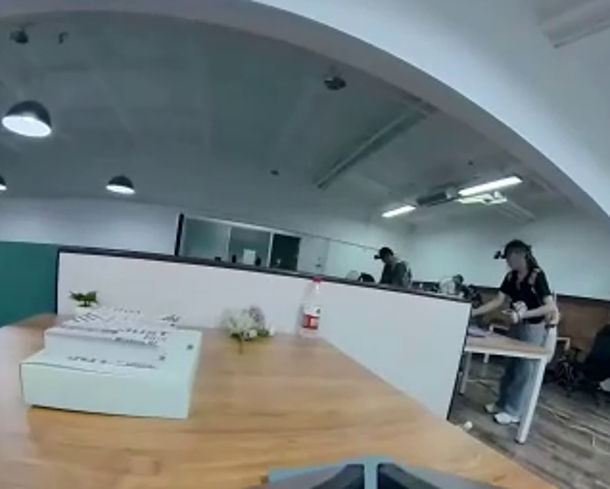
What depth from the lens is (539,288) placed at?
1.890m

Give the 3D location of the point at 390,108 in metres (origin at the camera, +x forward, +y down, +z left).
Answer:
(3.764, -1.854, -1.055)

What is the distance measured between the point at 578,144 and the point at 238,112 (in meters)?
4.143

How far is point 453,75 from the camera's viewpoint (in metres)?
1.542

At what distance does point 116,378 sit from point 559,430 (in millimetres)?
2948

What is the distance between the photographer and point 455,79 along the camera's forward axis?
1543 mm

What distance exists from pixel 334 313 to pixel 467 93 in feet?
5.060

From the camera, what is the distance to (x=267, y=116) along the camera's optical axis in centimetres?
433.7

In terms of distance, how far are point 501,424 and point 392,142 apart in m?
4.193

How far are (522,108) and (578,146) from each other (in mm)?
906

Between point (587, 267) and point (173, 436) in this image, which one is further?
point (587, 267)

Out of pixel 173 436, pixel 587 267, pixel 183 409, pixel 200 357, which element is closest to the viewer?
pixel 173 436

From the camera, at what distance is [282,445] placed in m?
0.299

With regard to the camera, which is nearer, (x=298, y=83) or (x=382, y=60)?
(x=382, y=60)

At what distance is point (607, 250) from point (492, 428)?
11.858 feet

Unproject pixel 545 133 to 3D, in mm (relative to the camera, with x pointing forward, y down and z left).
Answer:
(1812, -994, -1778)

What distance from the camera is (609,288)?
277.0 cm

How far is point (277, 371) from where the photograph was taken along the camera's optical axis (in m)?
0.589

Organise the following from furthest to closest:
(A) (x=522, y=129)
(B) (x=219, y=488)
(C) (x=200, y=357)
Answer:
(A) (x=522, y=129), (C) (x=200, y=357), (B) (x=219, y=488)

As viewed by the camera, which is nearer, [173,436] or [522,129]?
[173,436]

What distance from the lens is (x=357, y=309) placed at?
1107mm

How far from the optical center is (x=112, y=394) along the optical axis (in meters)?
0.322

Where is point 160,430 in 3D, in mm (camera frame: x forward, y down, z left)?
(301, 215, 190)
